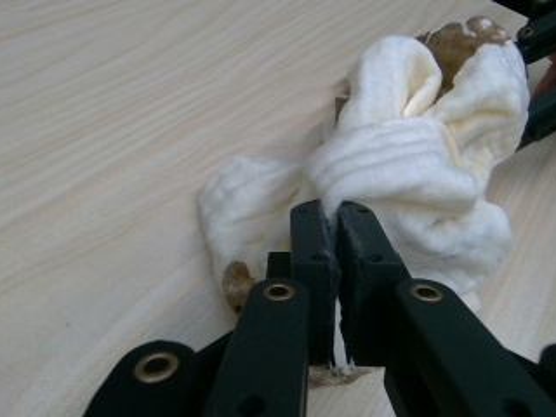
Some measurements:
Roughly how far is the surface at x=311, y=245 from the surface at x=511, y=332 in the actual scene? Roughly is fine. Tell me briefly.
Close to 115 mm.

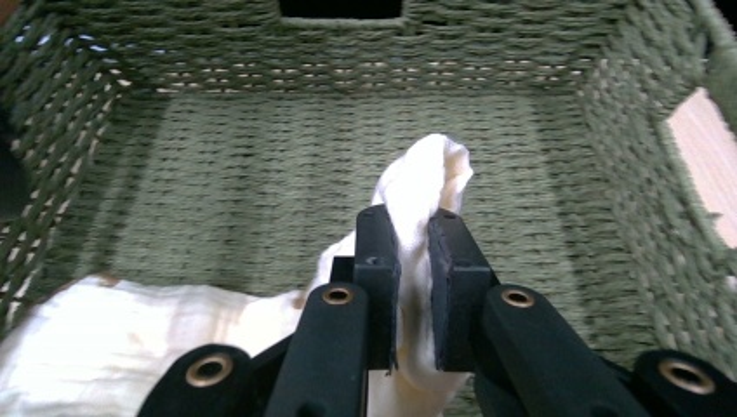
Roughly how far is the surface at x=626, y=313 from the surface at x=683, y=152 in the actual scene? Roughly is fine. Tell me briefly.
Close to 142 mm.

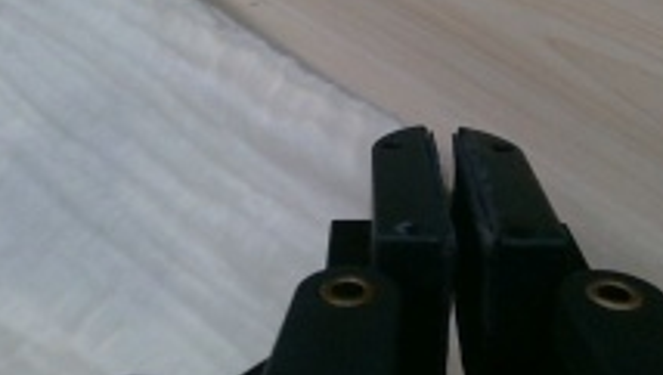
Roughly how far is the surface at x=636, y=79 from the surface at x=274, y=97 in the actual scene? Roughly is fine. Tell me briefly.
Close to 98 mm.

